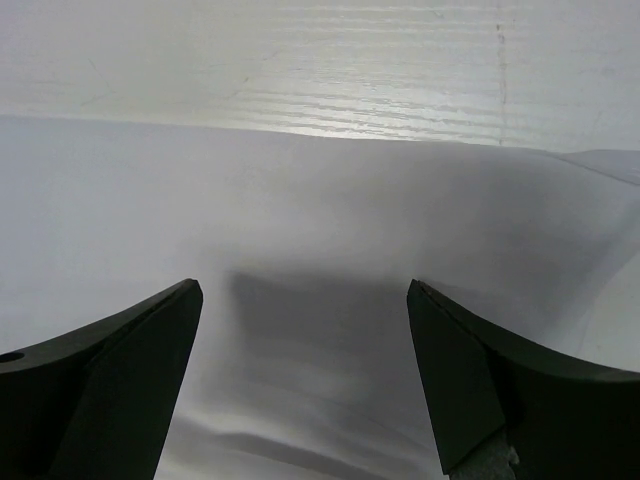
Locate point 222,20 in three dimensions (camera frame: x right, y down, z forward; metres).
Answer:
(-0.040, -0.092, 0.158)

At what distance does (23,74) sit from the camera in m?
0.183

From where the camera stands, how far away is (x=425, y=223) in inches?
6.02

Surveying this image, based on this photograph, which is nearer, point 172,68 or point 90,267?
point 172,68

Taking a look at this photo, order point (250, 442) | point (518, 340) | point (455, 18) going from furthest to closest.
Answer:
point (250, 442), point (455, 18), point (518, 340)

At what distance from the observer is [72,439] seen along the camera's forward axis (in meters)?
0.073

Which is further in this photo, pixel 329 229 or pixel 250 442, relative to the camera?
pixel 250 442

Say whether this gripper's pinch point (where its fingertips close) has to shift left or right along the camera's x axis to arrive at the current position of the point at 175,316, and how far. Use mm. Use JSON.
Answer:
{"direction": "left", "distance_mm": 40}

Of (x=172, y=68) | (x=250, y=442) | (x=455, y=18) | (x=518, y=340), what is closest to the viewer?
(x=518, y=340)

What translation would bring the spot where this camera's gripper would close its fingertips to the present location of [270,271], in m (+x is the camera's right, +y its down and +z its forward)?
(-0.015, -0.005, 0.021)

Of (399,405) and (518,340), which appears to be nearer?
(518,340)

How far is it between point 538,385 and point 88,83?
205 mm

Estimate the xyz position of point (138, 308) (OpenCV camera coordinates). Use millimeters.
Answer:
(-51, 17, 109)

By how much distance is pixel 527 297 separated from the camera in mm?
148

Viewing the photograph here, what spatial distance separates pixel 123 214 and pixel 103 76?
62 millimetres

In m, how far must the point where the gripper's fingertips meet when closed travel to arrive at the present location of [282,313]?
0.029

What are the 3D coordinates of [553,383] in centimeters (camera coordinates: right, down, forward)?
(3.5, 2.1, 5.9)

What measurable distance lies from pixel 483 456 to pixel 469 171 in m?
0.099

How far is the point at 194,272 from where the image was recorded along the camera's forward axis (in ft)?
0.588

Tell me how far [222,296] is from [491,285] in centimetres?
11.4

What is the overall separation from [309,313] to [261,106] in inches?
3.51

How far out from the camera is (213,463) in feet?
0.637

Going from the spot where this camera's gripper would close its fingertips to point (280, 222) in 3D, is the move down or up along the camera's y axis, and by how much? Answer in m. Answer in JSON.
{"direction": "up", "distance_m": 0.027}

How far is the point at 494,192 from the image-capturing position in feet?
0.477

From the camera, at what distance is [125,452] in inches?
3.65

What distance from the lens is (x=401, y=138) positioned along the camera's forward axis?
15.0cm

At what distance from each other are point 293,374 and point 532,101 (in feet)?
0.476
